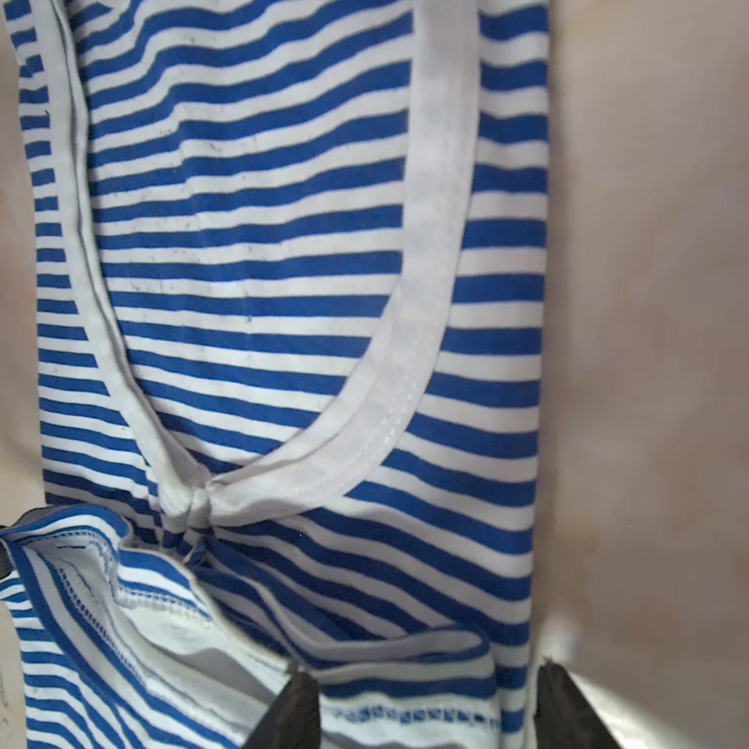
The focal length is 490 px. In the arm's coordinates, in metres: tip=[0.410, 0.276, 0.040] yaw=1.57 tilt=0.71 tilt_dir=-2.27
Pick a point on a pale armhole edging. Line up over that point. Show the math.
Pale armhole edging: at (331, 456)
Spot straight below the gripper: (439, 680)
Offset right in the image ≈ -0.035 m
Offset up in the image ≈ 0.041 m
Image right, in the arm's axes = (cos(yaw), sin(yaw)) = (cos(1.57), sin(1.57)) = (0.001, 1.000)
Image up, in the arm's axes = (-sin(yaw), cos(yaw)) = (-1.000, 0.001)
Move = offset right × image right + offset up × image up = -0.035 × (0.001, 1.000) + 0.041 × (-1.000, 0.001) = (-0.041, -0.035) m
Target = tip + move = (0.410, 0.276) + (-0.041, -0.035) = (0.369, 0.241) m
Length of the move = √((-0.041)² + (-0.035)²) = 0.054 m
Lined up before moving (within 0.02 m)? 0.054 ≥ 0.02, so no
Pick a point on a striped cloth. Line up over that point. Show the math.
Striped cloth: at (287, 161)
Spot straight below the gripper: (439, 680)
Offset right in the image ≈ -0.046 m
Offset up in the image ≈ 0.110 m
Image right, in the arm's axes = (cos(yaw), sin(yaw)) = (cos(1.57), sin(1.57)) = (0.001, 1.000)
Image up, in the arm's axes = (-sin(yaw), cos(yaw)) = (-1.000, 0.001)
Move = offset right × image right + offset up × image up = -0.046 × (0.001, 1.000) + 0.110 × (-1.000, 0.001) = (-0.110, -0.046) m
Target = tip + move = (0.410, 0.276) + (-0.110, -0.046) = (0.300, 0.230) m
Length of the move = √((-0.110)² + (-0.046)²) = 0.119 m
Lined up before moving (within 0.02 m)? 0.119 ≥ 0.02, so no
